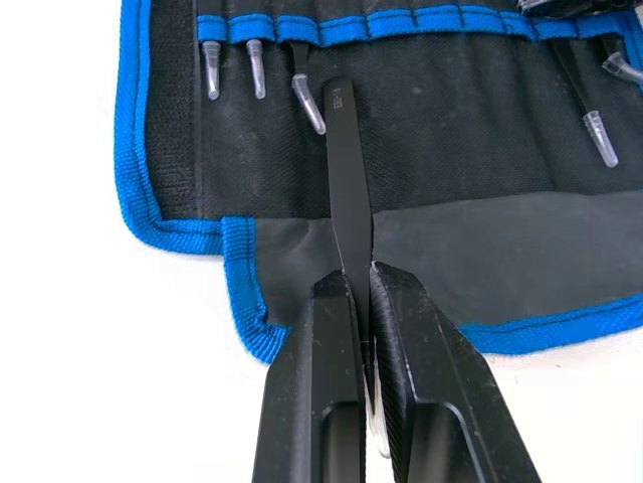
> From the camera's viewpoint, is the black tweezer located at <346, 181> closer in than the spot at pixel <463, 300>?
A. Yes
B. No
A
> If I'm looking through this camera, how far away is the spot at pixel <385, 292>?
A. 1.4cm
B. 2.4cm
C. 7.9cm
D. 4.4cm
C
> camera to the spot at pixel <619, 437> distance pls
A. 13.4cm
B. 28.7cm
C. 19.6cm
A
